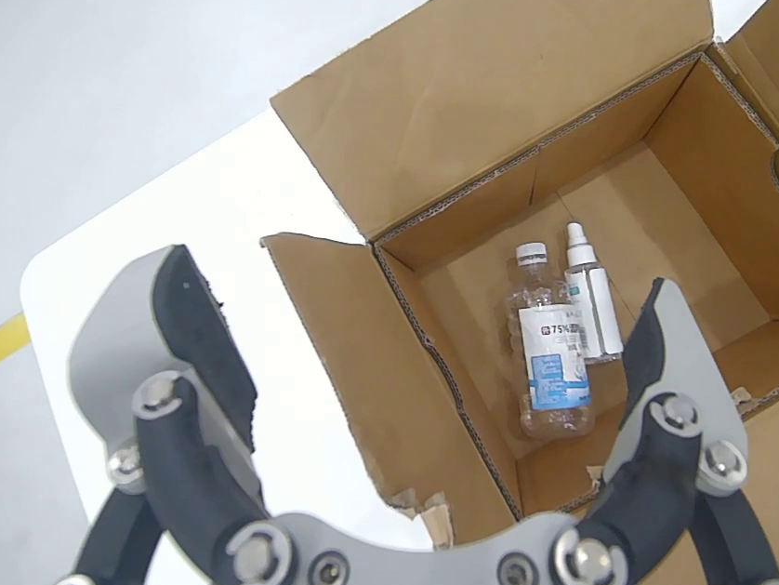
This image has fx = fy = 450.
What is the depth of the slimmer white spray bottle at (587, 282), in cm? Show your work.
Physical size: about 13.9 cm
Endpoints: (573, 223), (606, 361)
Apparent size = sqrt((606 - 573)^2 + (361 - 223)^2) = 142 px
Depth = focal length * physical size / apparent size = 450 * 13.9 / 142 = 44.0 cm
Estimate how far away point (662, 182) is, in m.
0.465
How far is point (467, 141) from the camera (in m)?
0.323
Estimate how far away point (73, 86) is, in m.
1.391
